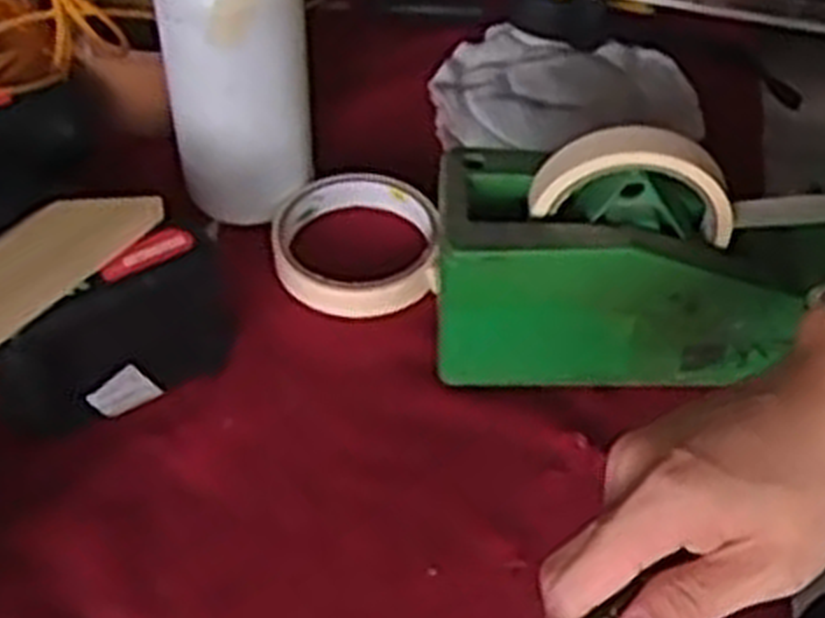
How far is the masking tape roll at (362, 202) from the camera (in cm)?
65.2
